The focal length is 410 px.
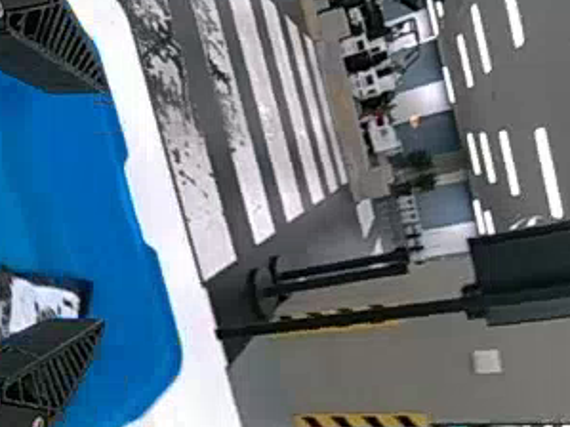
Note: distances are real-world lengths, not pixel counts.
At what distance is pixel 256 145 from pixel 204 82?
717mm

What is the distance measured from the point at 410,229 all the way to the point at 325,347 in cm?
998.2

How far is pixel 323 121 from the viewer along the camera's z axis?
574.4 cm

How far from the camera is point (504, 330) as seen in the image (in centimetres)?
219.7

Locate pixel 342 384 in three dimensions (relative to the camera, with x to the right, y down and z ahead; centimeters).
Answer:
(33.3, 101.4, 249.2)

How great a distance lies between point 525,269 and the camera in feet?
4.821

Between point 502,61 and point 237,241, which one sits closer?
point 237,241

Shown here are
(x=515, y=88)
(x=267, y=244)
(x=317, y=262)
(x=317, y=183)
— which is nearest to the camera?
(x=267, y=244)

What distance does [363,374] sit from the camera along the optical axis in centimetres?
244.4

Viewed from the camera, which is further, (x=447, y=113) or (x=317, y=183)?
(x=447, y=113)

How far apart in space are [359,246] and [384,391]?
12.886ft

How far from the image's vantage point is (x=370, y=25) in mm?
9310

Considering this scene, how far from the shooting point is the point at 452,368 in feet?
7.544

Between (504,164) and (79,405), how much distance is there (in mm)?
8707

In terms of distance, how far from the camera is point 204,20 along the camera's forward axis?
2645 millimetres

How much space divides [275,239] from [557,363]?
69.59 inches

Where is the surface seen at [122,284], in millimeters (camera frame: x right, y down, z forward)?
(-146, 64, 360)

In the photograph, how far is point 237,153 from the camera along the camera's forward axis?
106.37 inches

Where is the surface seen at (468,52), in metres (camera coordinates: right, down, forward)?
(3.723, -3.307, 8.635)

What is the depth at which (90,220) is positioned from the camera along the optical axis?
1.153ft

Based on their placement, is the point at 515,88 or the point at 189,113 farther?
the point at 515,88

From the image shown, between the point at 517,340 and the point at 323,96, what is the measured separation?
15.345ft

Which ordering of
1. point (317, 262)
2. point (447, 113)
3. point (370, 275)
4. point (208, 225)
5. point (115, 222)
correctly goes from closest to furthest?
point (115, 222) → point (208, 225) → point (370, 275) → point (317, 262) → point (447, 113)
